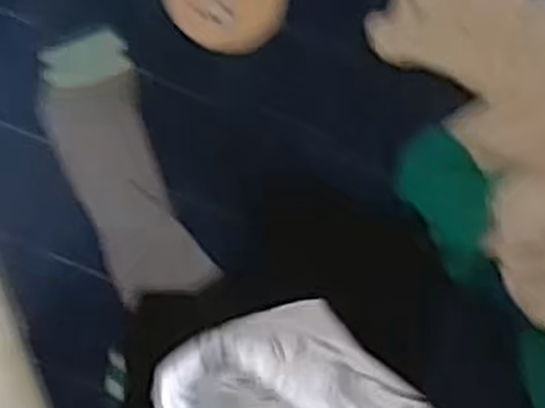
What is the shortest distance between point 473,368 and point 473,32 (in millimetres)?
310

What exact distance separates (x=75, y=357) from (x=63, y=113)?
0.21m

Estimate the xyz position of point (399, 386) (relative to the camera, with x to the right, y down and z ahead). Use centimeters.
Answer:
(7.6, 11.0, 57.5)

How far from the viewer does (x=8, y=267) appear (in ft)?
2.75

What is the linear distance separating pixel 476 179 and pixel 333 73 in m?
0.17

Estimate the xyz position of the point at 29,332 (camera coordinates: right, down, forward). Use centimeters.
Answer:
(-21.7, 11.5, 84.4)

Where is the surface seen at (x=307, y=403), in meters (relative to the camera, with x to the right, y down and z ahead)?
(0.018, 0.106, 0.509)

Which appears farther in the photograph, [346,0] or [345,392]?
[346,0]

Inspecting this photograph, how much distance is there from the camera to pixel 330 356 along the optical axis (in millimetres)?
541

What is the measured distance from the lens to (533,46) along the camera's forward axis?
877 mm

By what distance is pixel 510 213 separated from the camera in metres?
0.83

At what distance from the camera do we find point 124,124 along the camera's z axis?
850 mm

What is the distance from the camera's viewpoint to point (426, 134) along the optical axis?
875mm

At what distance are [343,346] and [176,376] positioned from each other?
10.4cm

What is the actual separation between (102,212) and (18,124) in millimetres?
108

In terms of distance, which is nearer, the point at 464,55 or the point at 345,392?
the point at 345,392

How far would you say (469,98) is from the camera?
0.89 meters

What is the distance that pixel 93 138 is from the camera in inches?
33.19

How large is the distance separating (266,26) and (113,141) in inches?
7.01

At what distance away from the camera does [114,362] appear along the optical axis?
828 mm
